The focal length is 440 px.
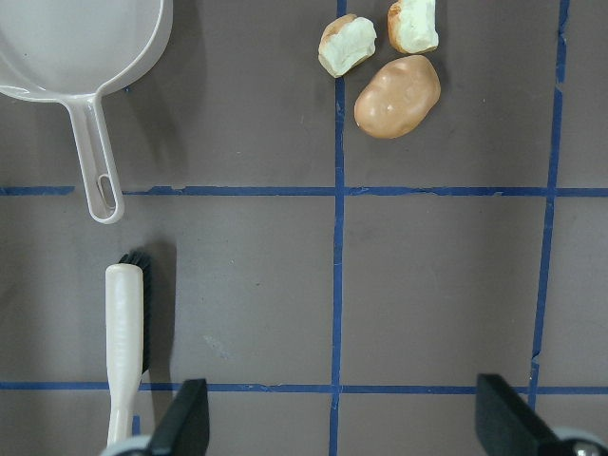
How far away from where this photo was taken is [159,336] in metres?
0.528

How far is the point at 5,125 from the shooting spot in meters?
0.494

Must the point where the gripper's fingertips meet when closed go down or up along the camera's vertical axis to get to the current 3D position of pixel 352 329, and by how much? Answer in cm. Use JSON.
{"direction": "down", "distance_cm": 6.2}

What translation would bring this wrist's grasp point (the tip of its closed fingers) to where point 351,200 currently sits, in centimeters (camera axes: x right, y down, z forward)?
(4.0, -8.8, 33.9)

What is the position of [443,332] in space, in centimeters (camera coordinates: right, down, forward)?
(16.1, 12.2, 52.0)

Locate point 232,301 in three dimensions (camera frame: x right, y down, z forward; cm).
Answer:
(-8.7, 8.6, 51.9)

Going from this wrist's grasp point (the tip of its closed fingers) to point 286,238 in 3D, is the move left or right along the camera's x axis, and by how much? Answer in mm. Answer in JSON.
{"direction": "left", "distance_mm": 34}

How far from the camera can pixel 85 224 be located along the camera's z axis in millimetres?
509

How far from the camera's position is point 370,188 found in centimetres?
49.7

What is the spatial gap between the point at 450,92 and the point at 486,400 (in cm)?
41.0

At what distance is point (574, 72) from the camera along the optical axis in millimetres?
474

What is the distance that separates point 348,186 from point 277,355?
0.712ft

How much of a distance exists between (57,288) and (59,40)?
0.280 metres

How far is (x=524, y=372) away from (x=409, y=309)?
16.0cm

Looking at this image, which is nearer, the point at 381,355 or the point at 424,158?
the point at 424,158

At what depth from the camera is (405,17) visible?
0.445m

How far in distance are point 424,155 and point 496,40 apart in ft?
0.464

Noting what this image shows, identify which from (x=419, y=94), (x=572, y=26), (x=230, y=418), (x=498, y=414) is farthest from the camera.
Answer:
(x=230, y=418)

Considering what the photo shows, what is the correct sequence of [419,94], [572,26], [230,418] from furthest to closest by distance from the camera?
[230,418]
[572,26]
[419,94]

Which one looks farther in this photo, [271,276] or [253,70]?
[271,276]

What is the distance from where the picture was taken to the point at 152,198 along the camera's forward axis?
503 millimetres

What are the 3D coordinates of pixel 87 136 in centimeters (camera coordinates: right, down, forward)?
(-20.9, -8.8, 42.4)

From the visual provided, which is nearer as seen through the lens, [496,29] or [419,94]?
[419,94]

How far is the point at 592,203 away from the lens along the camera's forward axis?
0.494 meters

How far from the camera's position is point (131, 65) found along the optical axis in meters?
0.428

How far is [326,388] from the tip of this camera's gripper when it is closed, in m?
0.396

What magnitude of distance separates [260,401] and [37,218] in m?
0.339
